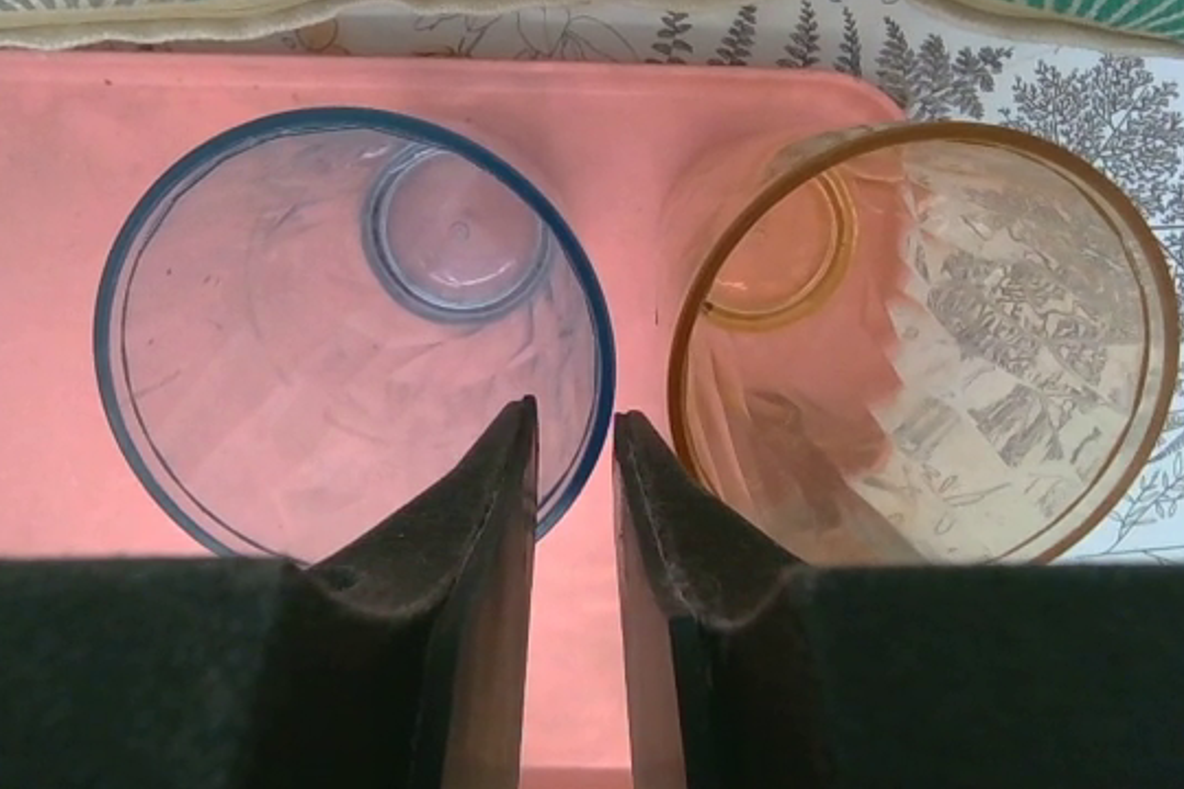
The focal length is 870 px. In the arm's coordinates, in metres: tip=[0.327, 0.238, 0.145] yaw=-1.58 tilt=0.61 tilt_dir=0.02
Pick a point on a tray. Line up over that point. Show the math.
Tray: at (23, 156)
Going straight down, the gripper lands at: (591, 270)
Gap right in the image ≈ -0.176 m
Gap up in the image ≈ 0.036 m
Image right, in the arm's axes = (cos(yaw), sin(yaw)) = (cos(-1.58), sin(-1.58)) = (-0.009, -1.000)
Image up, in the arm's axes = (-sin(yaw), cos(yaw)) = (1.000, -0.009)
Move = gap right · image right + gap up · image up = -0.176 · (-0.009, -1.000) + 0.036 · (1.000, -0.009) = (0.038, 0.176) m
Goal = tip + move = (0.327, 0.238) + (0.038, 0.176) = (0.365, 0.414) m
Length of the move = √(0.038² + 0.176²) = 0.180 m
Lined up already (within 0.02 m)? 0.180 ≥ 0.02, so no
